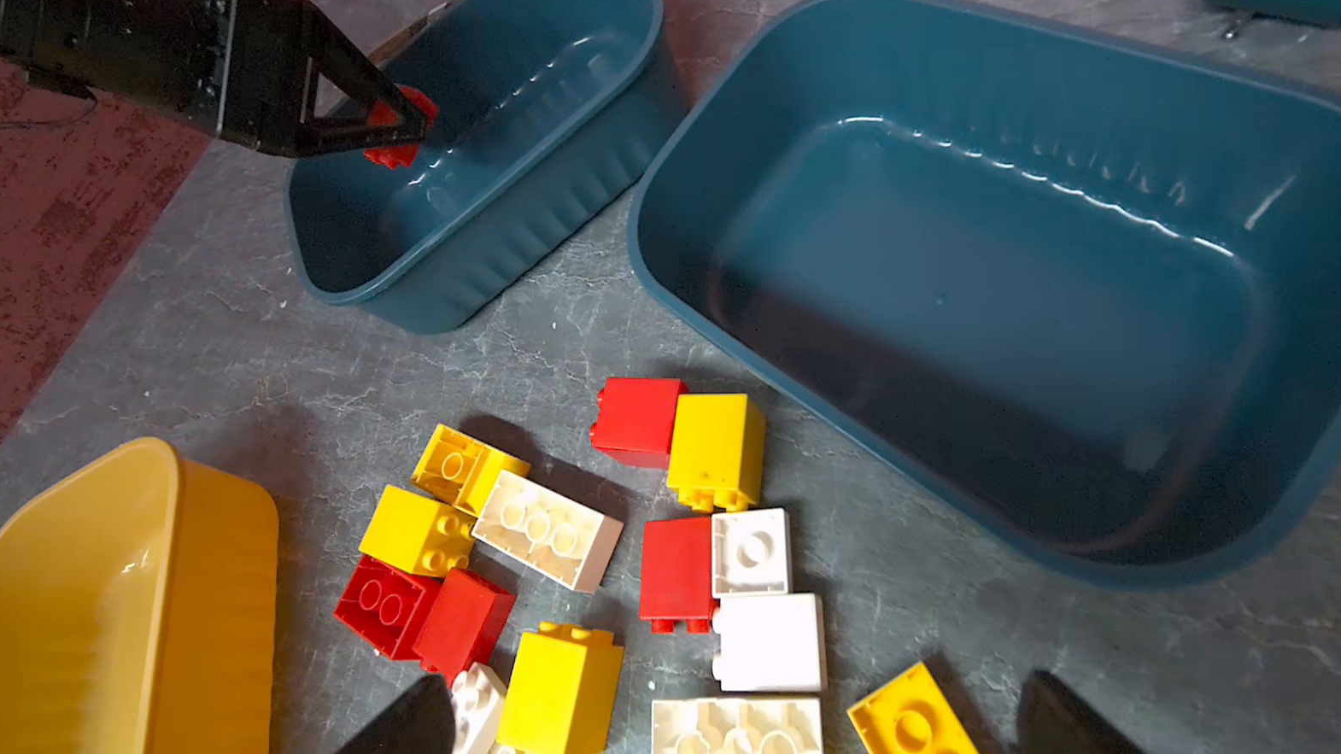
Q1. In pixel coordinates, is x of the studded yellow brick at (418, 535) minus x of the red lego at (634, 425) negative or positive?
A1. negative

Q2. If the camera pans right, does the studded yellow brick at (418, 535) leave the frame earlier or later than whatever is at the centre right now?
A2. earlier

